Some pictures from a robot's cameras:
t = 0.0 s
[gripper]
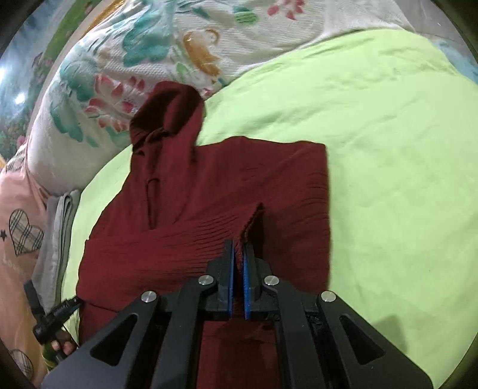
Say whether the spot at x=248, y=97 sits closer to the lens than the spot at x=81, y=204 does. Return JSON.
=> {"result": true}
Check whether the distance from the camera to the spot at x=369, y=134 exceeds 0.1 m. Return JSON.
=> {"result": true}
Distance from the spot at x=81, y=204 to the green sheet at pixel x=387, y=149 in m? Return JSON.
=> {"result_m": 0.759}
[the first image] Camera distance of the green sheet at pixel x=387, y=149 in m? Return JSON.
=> {"result_m": 0.126}
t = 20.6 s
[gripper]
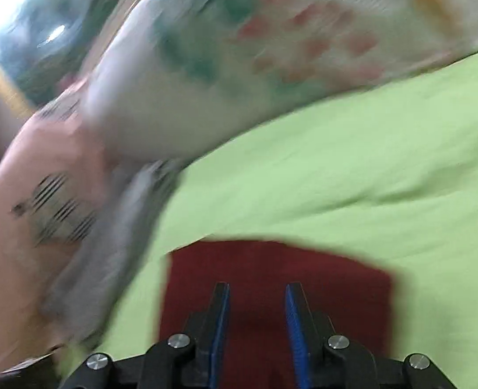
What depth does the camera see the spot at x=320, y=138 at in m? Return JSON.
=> {"result_m": 0.396}
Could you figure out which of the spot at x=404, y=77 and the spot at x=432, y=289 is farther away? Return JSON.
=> {"result": "spot at x=404, y=77"}
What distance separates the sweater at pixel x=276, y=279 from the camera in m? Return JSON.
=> {"result_m": 0.231}
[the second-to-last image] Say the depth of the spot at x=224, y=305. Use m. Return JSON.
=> {"result_m": 0.065}
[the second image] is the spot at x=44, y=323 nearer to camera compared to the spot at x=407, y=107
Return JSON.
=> {"result": false}
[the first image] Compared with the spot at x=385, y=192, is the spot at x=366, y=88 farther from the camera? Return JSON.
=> {"result": true}
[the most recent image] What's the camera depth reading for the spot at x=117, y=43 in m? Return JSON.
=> {"result_m": 0.522}
